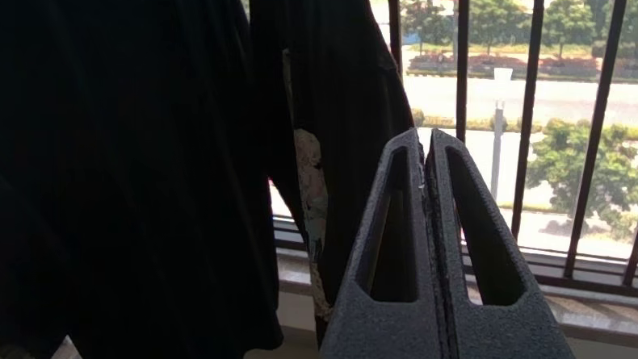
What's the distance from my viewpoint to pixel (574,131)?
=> 105.3 centimetres
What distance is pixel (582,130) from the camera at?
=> 104.4 centimetres
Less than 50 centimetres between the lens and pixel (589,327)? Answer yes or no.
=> No
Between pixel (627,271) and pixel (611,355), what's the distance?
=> 20.7 centimetres
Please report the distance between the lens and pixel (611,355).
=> 116.6 centimetres
